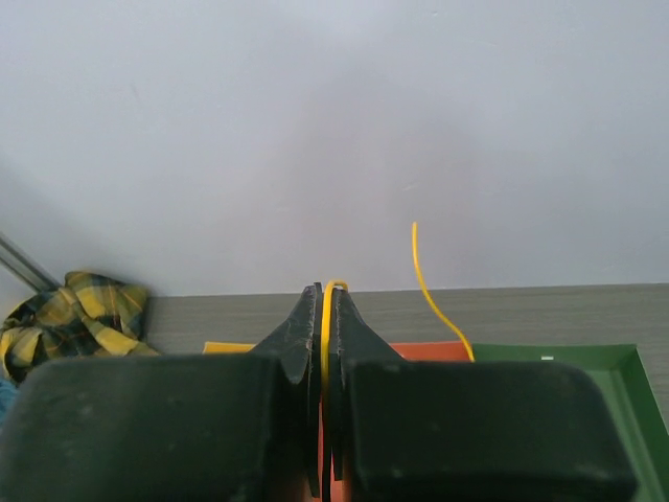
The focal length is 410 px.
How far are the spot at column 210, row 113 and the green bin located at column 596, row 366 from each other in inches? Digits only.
21.9
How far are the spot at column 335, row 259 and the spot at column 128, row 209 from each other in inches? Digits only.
12.3
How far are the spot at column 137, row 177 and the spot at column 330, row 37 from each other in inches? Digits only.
12.7
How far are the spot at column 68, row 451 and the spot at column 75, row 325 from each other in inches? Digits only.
28.9
